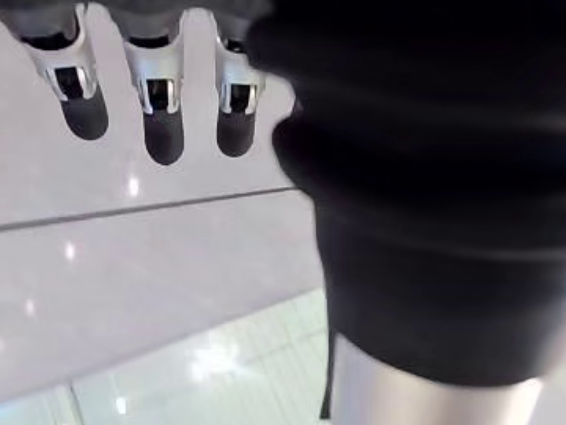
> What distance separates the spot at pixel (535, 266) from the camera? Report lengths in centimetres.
Roughly 6.7 cm.
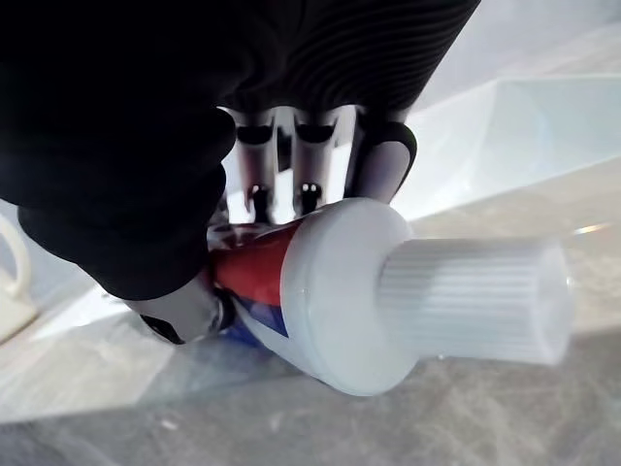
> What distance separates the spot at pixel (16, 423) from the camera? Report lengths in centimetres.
Roughly 18.0 cm.
